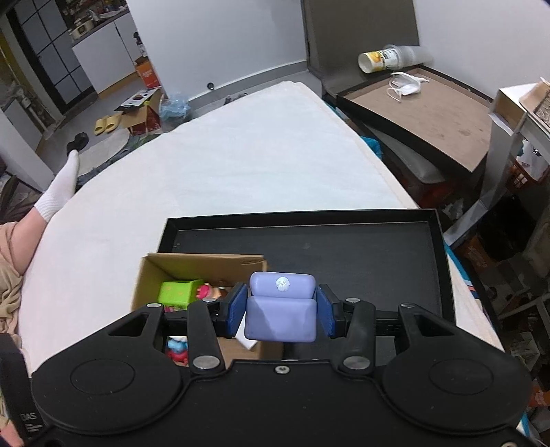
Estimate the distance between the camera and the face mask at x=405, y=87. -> 55.1 cm.
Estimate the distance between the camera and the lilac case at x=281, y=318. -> 12.6 cm.
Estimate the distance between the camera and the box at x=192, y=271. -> 30.5 cm.
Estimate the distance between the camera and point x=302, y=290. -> 13.2 cm.
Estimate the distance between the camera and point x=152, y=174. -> 50.2 cm.
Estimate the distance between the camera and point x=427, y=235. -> 33.8 cm.
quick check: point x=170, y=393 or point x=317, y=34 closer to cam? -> Point x=170, y=393.
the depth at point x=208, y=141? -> 52.2 cm.
